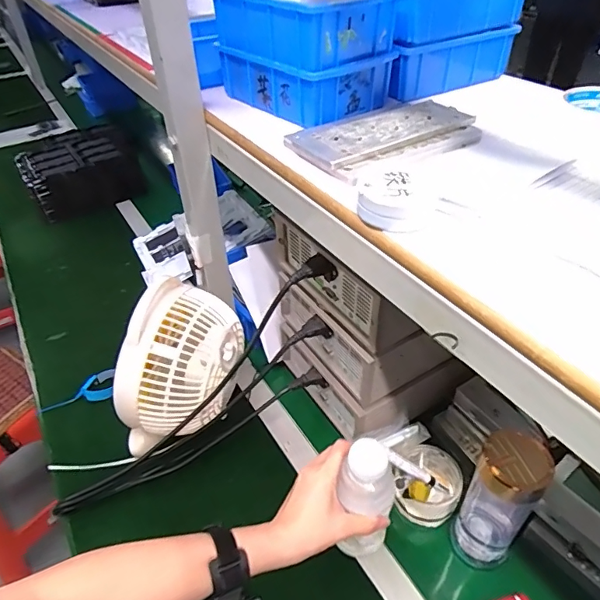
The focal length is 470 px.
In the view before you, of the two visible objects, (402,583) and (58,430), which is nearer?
(402,583)

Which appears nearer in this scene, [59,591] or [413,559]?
[59,591]

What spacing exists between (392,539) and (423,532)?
0.045m

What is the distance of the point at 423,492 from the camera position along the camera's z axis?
0.586 meters

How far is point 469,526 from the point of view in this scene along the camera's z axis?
2.036 feet

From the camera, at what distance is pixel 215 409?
65.7 cm

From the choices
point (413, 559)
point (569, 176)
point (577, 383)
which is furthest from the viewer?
point (413, 559)

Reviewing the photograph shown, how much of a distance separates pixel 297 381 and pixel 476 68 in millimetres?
497

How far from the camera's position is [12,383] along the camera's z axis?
1.182 metres

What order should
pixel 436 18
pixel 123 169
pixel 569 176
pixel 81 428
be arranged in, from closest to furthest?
pixel 569 176, pixel 436 18, pixel 81 428, pixel 123 169

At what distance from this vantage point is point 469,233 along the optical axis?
0.364m

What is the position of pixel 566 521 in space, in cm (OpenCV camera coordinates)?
(32.3, 26.8, 58.7)

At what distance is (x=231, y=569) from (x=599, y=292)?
1.249 ft

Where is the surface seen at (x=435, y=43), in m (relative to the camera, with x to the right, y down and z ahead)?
(0.163, -0.309, 0.560)

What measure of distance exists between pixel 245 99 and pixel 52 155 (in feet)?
3.020

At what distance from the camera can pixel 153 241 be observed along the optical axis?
1.112m

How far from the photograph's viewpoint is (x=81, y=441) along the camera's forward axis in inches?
28.72

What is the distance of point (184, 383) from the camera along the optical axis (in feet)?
1.999

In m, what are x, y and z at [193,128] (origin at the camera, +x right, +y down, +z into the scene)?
(-0.136, -0.218, 0.592)

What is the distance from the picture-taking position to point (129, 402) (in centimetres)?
62.1

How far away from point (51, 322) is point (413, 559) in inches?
30.83

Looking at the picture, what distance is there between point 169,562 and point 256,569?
83mm

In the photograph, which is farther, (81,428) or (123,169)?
(123,169)
